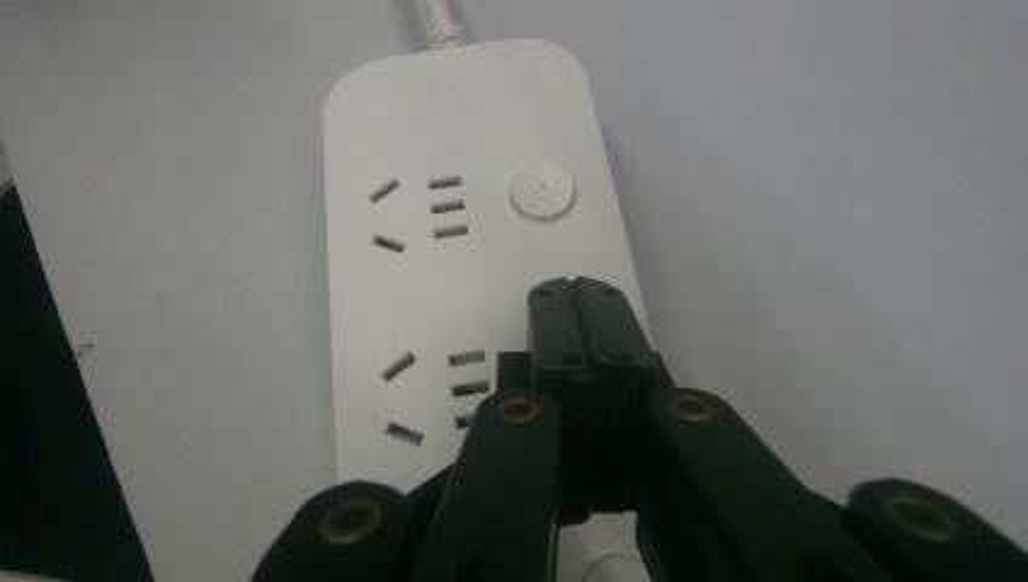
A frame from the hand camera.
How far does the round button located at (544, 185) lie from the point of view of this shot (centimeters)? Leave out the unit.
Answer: 12.1
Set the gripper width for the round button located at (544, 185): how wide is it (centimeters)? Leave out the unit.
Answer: 1.4
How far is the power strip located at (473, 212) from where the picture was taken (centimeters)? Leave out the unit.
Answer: 12.1
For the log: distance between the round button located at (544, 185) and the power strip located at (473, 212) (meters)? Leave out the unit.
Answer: 0.017
